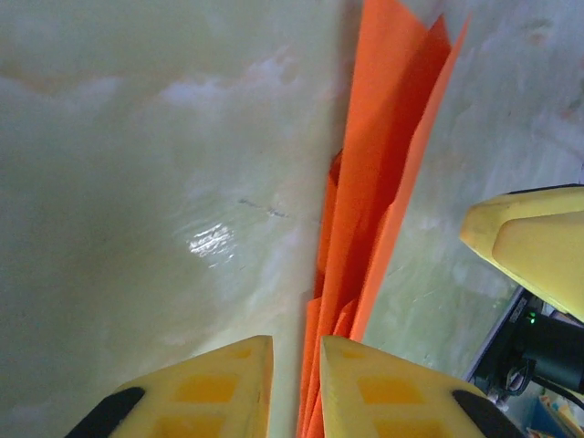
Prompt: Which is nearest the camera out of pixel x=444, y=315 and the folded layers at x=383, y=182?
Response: the folded layers at x=383, y=182

